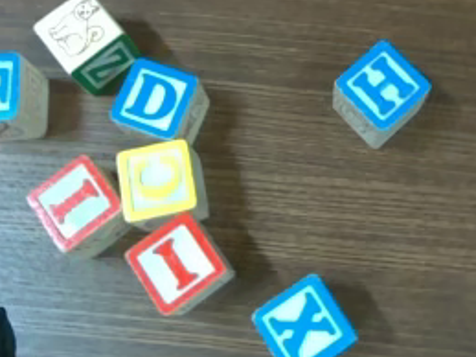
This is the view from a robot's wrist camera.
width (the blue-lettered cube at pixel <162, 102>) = 4 cm.
